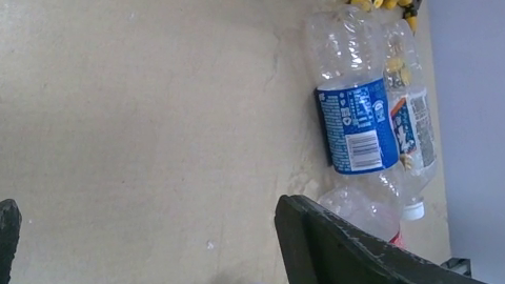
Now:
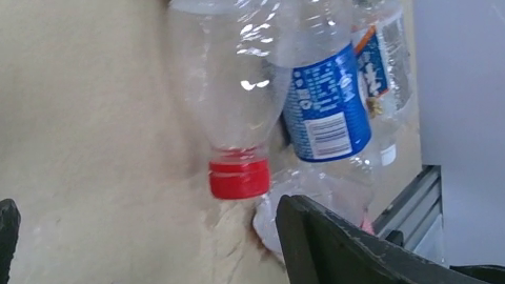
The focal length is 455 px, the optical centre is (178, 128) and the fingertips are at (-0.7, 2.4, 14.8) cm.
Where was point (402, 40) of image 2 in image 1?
[427, 113]
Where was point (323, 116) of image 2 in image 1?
[360, 131]
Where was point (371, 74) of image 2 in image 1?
[402, 134]
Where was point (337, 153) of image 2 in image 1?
[369, 166]
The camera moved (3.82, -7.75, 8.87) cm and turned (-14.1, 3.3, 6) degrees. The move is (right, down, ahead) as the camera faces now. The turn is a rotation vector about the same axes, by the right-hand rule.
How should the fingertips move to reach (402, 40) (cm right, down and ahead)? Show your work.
Match in image 1: (427, 113)
Lens distortion: small
Corrected for the turn = (427, 113) rotated by (14.1, -3.3, -6) degrees = (396, -26)
Shift in y = -26 - 40 = -66 px
Pixels from centre = -26 - 128 = -154 px
Depth = (focal length * move down - pixels from centre * move ahead) / shift = (455 * (-7.75) - (-154) * 8.87) / (-66) = (-3526.25 - (-1365.98)) / (-66) = -2160.27 / (-66) = 32.7 cm
Right of the camera = (x - centre x) * depth / focal length = (402 - 178) * 32.7 / 455 = 16.1 cm
Down from the camera = (y - centre y) * depth / focal length = (40 - 128) * 32.7 / 455 = -6.3 cm
Offset = (right, down, depth) - fingertips = (16.1, -6.3, 32.7) - (-0.7, 2.4, 14.8) = (16.8, -8.7, 17.9) cm
Would the fingertips close on that exact spot? no
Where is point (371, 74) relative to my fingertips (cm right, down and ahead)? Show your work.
Match in image 1: (402, 134)
Lens distortion: small
Corrected for the turn = (402, 134) rotated by (14.1, -3.3, -6) degrees = (371, -1)
Shift in y = -1 - 74 = -75 px
Pixels from centre = -1 - 128 = -129 px
Depth = (focal length * move down - pixels from centre * move ahead) / shift = (455 * (-7.75) - (-129) * 8.87) / (-75) = (-3526.25 - (-1144.23)) / (-75) = -2382.02 / (-75) = 31.8 cm
Right of the camera: about 13.7 cm
Down from the camera: about -3.8 cm
Offset = (right, down, depth) - fingertips = (13.7, -3.8, 31.8) - (-0.7, 2.4, 14.8) = (14.4, -6.2, 17.0) cm
Would the fingertips close on that exact spot? no
